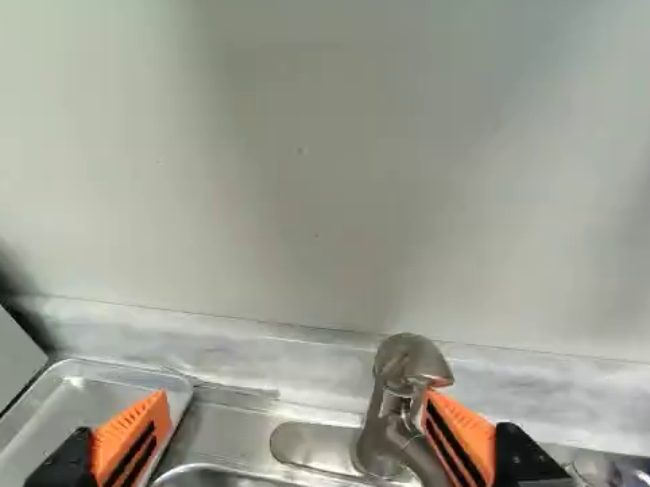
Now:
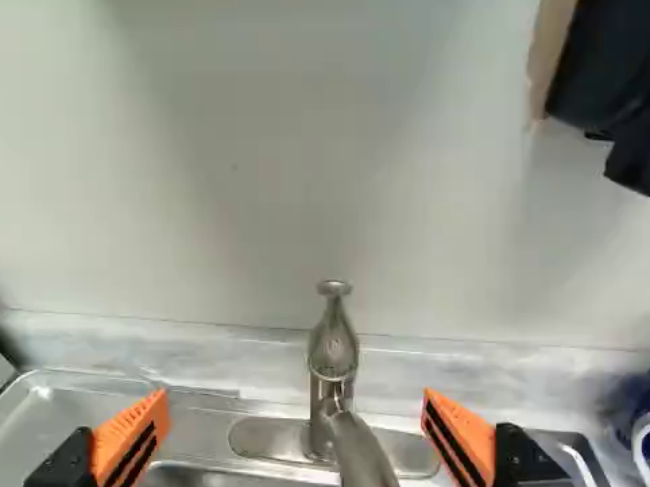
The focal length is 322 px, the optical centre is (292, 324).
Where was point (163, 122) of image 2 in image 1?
[224, 93]
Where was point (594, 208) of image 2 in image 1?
out of view
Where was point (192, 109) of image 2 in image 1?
[258, 79]
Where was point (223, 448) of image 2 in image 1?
[260, 453]
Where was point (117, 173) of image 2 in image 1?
[166, 152]
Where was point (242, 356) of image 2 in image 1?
[285, 356]
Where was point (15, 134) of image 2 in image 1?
[55, 105]
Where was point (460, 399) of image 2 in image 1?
[524, 415]
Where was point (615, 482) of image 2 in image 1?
out of view
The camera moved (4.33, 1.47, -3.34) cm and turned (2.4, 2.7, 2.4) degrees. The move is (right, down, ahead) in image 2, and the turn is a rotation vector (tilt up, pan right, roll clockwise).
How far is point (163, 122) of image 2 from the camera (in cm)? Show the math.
Match in image 1: (224, 93)
Lens distortion: small
Without the rotation = (224, 93) rotated by (-2.4, -2.7, -2.4) degrees = (201, 114)
Parallax in x = 201 - 163 = 38 px
Pixels from centre = 201 - 292 = -91 px
Depth = (focal length × move right - pixels from centre × move ahead) / parallax = (322 × 4.33 - (-91) × (-3.34)) / 38 = (1394.26 - 303.94) / 38 = 1090.32 / 38 = 28.7 cm
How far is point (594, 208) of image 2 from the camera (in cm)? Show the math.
Match in image 1: out of view, so can't triangulate
Depth ≈ 27.6 cm
